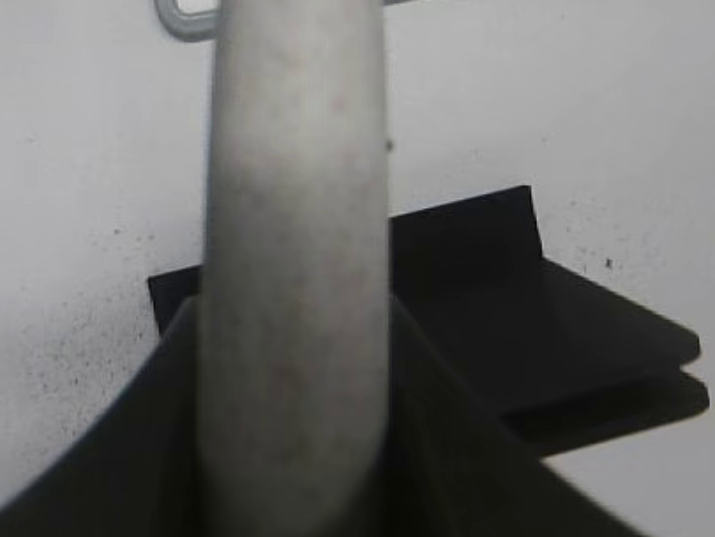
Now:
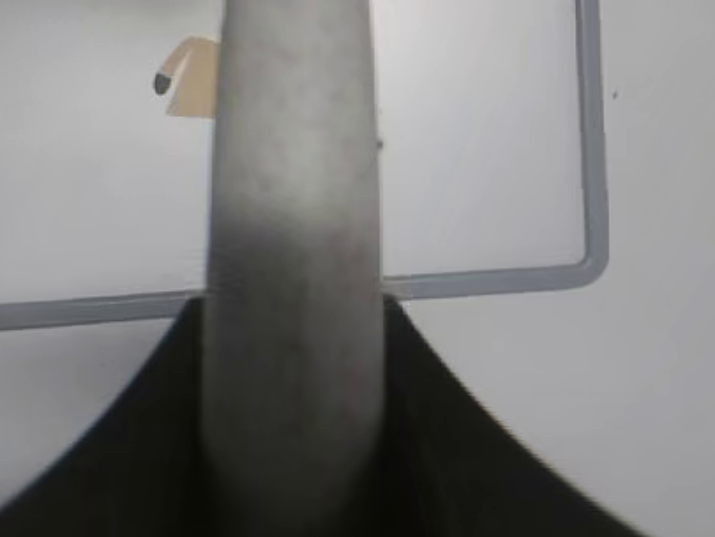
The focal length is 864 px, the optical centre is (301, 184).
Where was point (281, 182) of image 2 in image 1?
moved
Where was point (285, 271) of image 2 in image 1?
moved
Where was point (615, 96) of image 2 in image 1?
out of view
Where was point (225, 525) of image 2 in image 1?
on the gripper
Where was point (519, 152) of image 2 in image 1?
out of view
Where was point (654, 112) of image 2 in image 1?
out of view
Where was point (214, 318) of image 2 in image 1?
on the gripper
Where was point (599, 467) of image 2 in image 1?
out of view
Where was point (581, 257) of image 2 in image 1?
out of view
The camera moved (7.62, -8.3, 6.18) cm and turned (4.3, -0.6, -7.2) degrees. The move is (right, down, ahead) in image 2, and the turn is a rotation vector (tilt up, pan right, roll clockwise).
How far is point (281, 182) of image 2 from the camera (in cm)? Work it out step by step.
Match in image 1: it moved, so can't triangulate
Depth ≈ 7.5 cm
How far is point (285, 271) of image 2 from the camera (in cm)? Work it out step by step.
Match in image 1: it moved, so can't triangulate
Depth ≈ 7.5 cm
